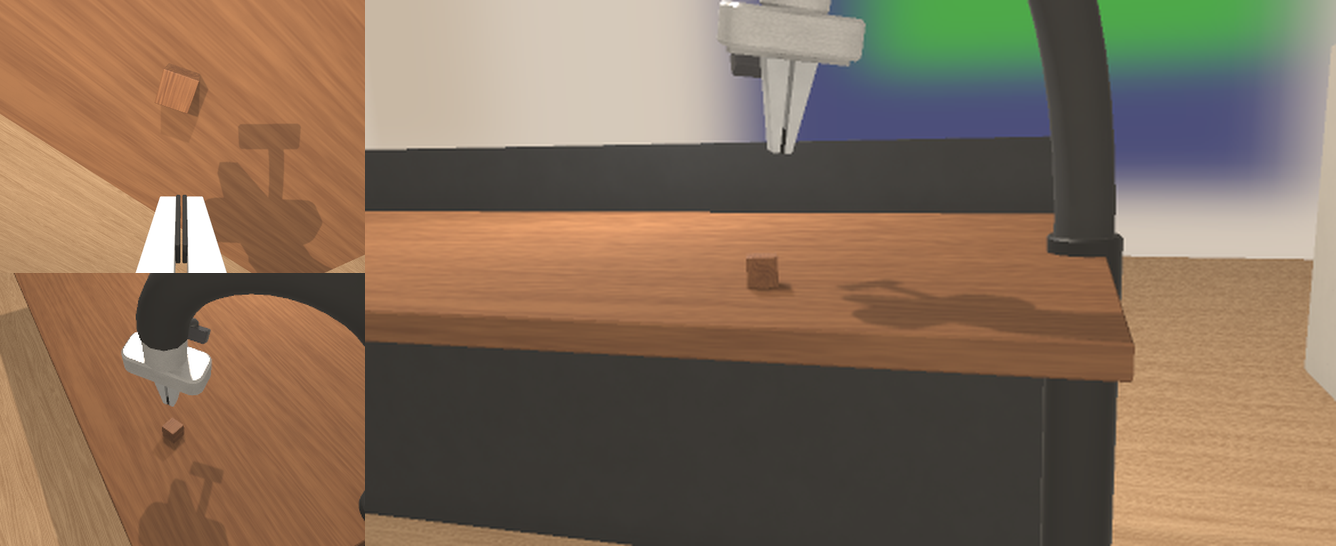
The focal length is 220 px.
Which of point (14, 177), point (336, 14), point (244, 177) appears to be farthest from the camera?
point (14, 177)

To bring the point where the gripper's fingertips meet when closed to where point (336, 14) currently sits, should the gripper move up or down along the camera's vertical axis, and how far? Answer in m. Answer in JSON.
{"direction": "up", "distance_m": 0.133}

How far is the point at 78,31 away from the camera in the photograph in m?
0.199

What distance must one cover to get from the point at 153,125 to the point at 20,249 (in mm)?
1985

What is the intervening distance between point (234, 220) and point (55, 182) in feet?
4.172

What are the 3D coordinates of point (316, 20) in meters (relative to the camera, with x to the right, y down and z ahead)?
(0.110, -0.096, 0.179)

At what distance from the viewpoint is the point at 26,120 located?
24.9 cm

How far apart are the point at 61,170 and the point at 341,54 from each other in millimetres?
1335

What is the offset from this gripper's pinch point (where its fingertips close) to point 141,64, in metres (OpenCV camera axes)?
(-0.039, -0.103, 0.102)

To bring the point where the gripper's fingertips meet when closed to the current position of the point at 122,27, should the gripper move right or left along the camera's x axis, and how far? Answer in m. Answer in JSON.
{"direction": "left", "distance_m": 0.054}

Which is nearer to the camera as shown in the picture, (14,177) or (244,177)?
(244,177)

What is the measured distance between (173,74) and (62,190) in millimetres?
1362

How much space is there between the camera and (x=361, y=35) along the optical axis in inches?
7.11

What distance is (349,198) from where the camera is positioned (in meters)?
0.258

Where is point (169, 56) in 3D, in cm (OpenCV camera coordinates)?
(-1.2, -7.4, 20.3)

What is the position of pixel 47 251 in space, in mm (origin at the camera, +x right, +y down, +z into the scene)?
(-983, 842, 1585)

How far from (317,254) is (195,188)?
0.206 m

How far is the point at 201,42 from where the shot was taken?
194 millimetres

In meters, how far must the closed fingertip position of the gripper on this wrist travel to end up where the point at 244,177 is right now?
0.170

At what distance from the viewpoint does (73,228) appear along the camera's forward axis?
56.53 inches

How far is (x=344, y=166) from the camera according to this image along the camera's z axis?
0.783 ft

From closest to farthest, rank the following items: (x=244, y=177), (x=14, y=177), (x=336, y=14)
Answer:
(x=336, y=14) < (x=244, y=177) < (x=14, y=177)

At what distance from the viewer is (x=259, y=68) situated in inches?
7.87

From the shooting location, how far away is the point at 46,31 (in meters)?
0.202

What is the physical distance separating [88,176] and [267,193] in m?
1.152

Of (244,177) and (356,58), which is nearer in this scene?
(356,58)

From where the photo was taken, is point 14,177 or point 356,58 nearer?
point 356,58
